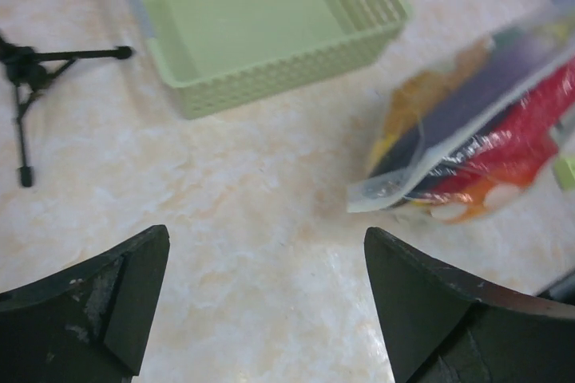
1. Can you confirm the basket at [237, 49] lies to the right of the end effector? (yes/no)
No
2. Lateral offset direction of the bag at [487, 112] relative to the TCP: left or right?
right
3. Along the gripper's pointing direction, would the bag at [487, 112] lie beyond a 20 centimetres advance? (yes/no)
No
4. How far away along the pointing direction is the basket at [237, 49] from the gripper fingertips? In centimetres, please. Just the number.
34.8
